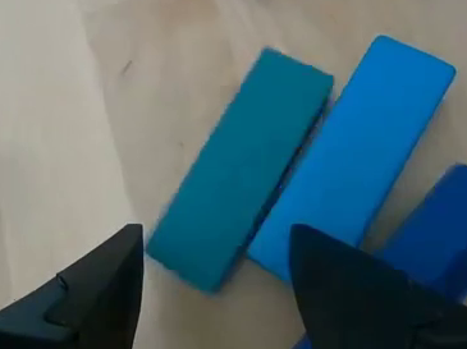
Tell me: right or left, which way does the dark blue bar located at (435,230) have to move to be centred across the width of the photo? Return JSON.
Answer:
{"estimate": "left"}
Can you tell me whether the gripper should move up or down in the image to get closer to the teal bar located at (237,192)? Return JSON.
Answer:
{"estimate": "up"}
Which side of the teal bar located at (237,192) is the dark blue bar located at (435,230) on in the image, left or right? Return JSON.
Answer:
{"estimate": "right"}
